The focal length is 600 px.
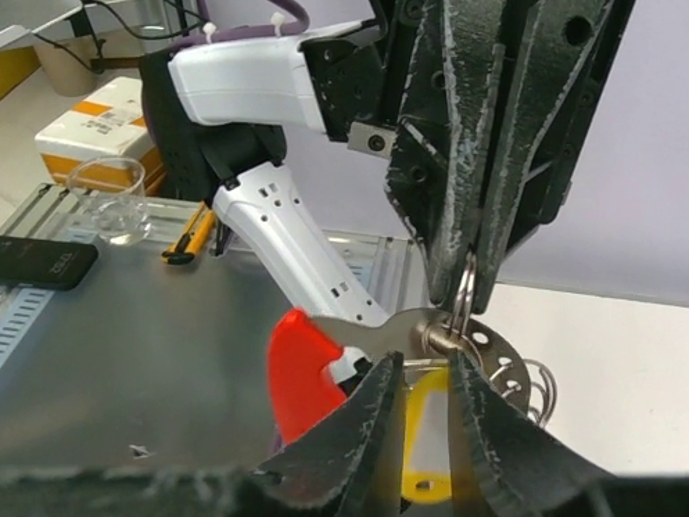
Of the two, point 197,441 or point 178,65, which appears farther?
point 197,441

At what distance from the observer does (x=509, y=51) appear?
0.161 meters

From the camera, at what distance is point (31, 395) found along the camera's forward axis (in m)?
0.667

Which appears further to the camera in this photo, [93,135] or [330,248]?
[93,135]

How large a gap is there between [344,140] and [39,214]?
2.208ft

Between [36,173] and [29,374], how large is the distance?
66.42 inches

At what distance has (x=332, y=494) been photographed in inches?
2.62

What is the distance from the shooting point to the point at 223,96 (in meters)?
0.448

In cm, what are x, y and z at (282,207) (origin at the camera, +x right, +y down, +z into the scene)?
(-5.1, -4.3, 52.9)

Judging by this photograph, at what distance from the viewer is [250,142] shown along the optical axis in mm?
517

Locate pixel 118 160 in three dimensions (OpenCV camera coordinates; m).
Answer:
(-0.416, -0.183, 1.202)

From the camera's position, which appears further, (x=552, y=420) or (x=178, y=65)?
(x=552, y=420)

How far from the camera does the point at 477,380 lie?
117 millimetres

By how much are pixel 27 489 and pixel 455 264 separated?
113 millimetres

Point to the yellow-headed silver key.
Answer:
(424, 451)

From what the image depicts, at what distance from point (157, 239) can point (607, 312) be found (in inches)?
23.59

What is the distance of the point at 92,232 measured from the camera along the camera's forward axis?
2.783 ft

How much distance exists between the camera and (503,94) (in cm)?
15.7
